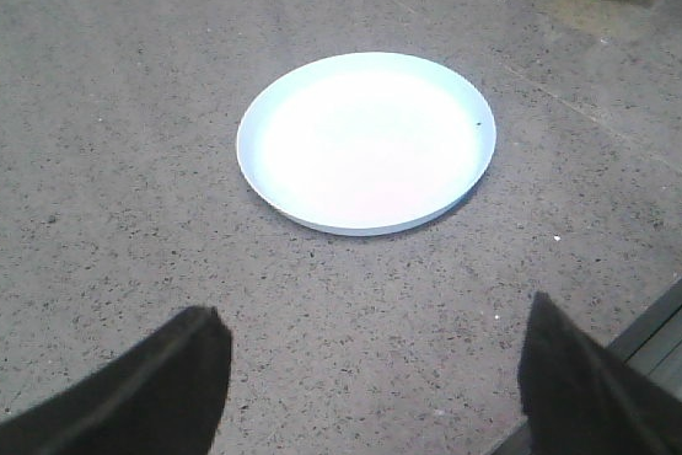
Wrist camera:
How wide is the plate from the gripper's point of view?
181 millimeters
